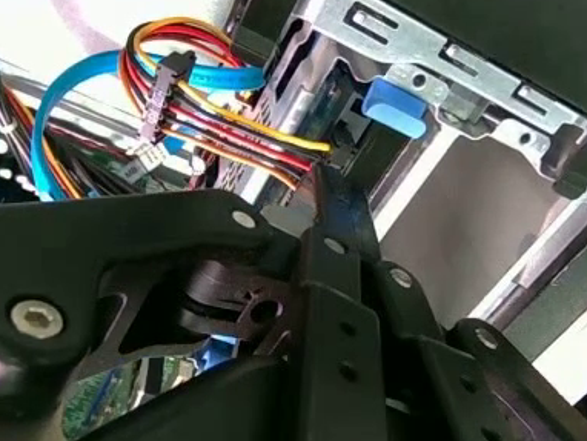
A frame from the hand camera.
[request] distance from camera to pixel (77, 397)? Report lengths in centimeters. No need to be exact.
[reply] 42 centimeters.
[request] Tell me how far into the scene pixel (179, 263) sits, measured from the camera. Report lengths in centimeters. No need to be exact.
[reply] Pixel (179, 263) sits about 10 centimeters away.
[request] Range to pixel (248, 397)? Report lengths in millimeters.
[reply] 80 millimeters, roughly.
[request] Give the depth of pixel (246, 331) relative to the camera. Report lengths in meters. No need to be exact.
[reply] Close to 0.11 meters.
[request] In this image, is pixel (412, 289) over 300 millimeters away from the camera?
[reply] No
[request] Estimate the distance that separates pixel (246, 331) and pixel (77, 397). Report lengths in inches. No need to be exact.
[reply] roughly 14 inches
